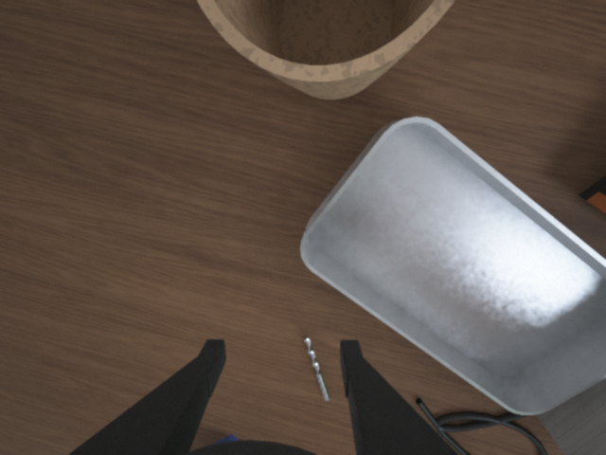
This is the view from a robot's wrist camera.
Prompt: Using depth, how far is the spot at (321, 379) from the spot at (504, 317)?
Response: 0.144 metres

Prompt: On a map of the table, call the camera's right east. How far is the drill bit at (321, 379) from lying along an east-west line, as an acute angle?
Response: 73 deg

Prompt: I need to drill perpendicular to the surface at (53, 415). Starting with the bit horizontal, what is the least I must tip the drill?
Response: 90 deg

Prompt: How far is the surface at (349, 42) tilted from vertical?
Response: 90 deg

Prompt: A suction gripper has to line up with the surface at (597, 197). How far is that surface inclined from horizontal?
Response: 90 deg

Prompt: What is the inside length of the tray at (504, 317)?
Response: 0.189 metres

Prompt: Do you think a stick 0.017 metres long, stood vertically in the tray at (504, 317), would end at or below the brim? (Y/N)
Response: Y

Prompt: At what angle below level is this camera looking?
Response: 69 deg

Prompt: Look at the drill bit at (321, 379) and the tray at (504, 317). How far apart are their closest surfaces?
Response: 0.063 metres

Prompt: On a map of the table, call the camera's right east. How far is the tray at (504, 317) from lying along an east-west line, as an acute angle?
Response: 36 deg

